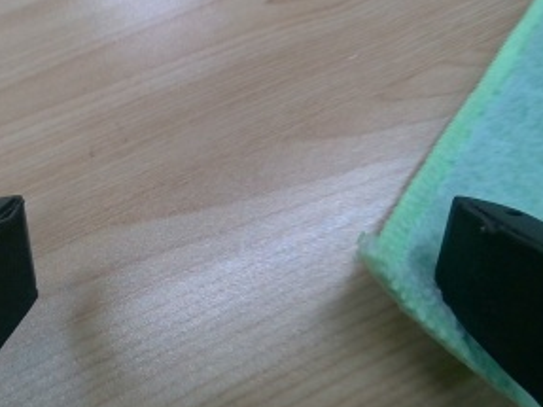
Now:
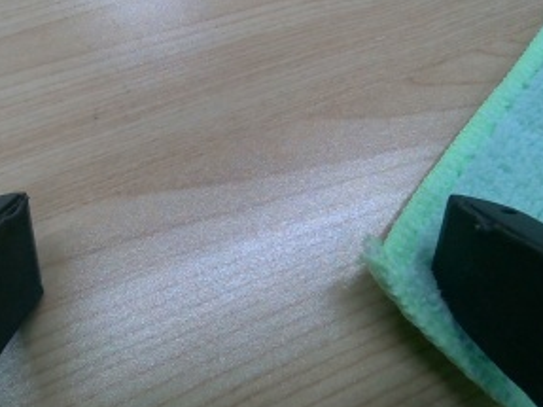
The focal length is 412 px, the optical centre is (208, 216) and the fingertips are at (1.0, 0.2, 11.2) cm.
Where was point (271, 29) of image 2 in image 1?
[248, 58]
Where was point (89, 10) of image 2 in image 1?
[81, 55]
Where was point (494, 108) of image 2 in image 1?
[469, 115]
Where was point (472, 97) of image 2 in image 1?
[441, 108]
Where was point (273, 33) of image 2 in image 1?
[250, 61]
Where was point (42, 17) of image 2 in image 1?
[41, 65]
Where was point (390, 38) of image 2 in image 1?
[362, 57]
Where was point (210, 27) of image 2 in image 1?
[192, 61]
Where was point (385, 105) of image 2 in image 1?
[356, 123]
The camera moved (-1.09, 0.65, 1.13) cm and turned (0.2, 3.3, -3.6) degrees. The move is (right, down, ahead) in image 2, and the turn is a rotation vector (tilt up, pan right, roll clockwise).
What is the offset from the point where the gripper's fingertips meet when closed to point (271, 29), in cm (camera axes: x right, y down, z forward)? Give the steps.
Match in image 1: (248, 58)
Lens distortion: small
Without the rotation = (248, 58) rotated by (-0.2, -3.3, 3.6) degrees = (234, 62)
Parallax in x = 234 − 271 = -37 px
Pixels from centre = 234 − 208 = 26 px
Depth = (focal length × move right − pixels from centre × move ahead) / parallax = (412 × (-1.09) − 26 × 1.13) / (-37) = (-449.08 − 29.38) / (-37) = -478.46 / (-37) = 12.9 cm
Right of the camera = (x − centre x) × depth / focal length = (271 − 208) × 12.9 / 412 = 2.0 cm
Down from the camera = (y − centre y) × depth / focal length = (29 − 216) × 12.9 / 412 = -5.9 cm
Offset = (right, down, depth) − fingertips = (2.0, -5.9, 12.9) − (1.0, 0.2, 11.2) = (1.0, -6.1, 1.7) cm
Between the fingers? no
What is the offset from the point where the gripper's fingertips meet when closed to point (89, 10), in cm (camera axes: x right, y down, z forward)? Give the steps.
Match in image 1: (81, 55)
Lens distortion: small
Without the rotation = (81, 55) rotated by (-0.2, -3.3, 3.6) degrees = (65, 45)
Parallax in y = 45 − 10 = 35 px
Pixels from centre = 45 − 216 = -171 px
Depth = (focal length × move down − pixels from centre × move ahead) / parallax = (412 × 0.65 − (-171) × 1.13) / 35 = (267.8 − (-193.23)) / 35 = 461.03 / 35 = 13.2 cm
Right of the camera = (x − centre x) × depth / focal length = (89 − 208) × 13.2 / 412 = -3.8 cm
Down from the camera = (y − centre y) × depth / focal length = (10 − 216) × 13.2 / 412 = -6.6 cm
Offset = (right, down, depth) − fingertips = (-3.8, -6.6, 13.2) − (1.0, 0.2, 11.2) = (-4.8, -6.8, 2.0) cm
Between the fingers? no
